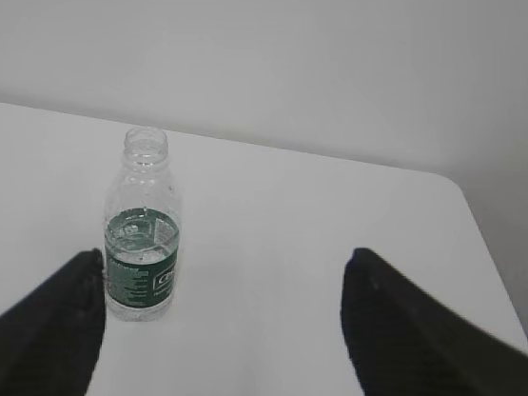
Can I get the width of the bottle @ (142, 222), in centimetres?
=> Approximately 5.6 cm
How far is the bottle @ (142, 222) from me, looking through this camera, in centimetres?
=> Approximately 33.5 cm
